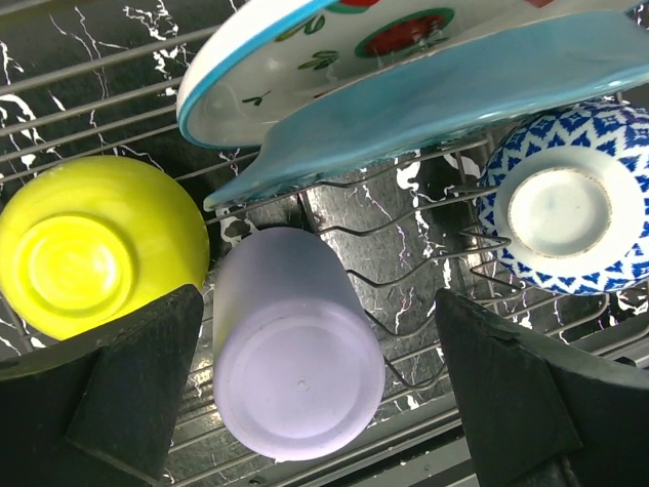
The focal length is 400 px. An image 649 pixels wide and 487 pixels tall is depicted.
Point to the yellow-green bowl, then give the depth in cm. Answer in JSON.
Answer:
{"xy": [89, 244], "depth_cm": 18.4}

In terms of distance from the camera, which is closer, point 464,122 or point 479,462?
point 464,122

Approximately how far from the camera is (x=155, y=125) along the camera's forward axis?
0.846 feet

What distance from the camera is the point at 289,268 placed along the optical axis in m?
0.17

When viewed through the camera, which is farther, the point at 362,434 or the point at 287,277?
the point at 362,434

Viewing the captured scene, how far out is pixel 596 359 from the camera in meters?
0.09

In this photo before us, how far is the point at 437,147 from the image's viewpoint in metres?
0.29

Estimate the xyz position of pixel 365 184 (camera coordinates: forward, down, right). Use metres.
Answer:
(0.287, -0.043, 0.029)

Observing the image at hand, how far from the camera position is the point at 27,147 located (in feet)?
0.81

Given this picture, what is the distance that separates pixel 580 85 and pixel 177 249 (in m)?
0.19

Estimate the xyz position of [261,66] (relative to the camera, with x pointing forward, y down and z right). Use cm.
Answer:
(14.4, -6.4, -2.3)

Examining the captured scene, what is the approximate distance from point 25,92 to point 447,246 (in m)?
0.30

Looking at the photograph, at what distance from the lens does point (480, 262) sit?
0.31 m

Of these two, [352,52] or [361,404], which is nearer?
[361,404]

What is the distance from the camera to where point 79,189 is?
192 millimetres

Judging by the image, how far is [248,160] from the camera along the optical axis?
0.27 meters

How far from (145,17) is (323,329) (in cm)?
23.3

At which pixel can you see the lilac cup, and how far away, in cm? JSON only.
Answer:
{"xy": [294, 356], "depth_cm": 13.4}

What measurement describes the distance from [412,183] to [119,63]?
0.687 ft
